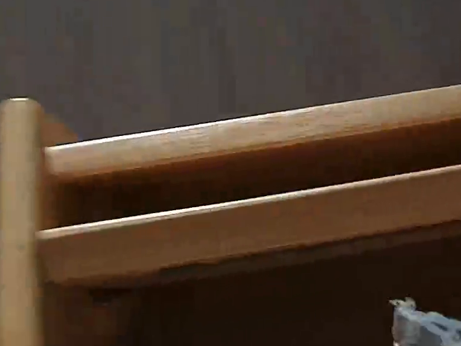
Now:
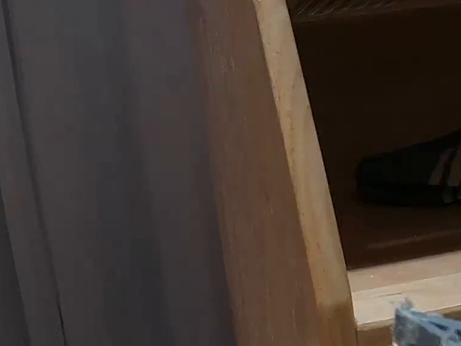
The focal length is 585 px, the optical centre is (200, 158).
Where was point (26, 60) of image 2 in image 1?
hidden
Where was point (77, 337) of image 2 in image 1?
out of view
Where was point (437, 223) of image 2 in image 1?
out of view
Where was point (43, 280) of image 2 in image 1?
out of view
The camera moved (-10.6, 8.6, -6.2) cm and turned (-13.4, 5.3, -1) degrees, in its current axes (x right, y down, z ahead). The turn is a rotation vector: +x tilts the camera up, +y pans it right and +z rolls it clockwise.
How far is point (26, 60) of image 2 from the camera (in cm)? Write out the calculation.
Same point in image 1: hidden, so can't triangulate
Depth by eye ≈ 103.4 cm
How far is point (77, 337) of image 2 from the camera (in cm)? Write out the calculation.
Same point in image 1: out of view, so can't triangulate
Depth by eye ≈ 102.6 cm
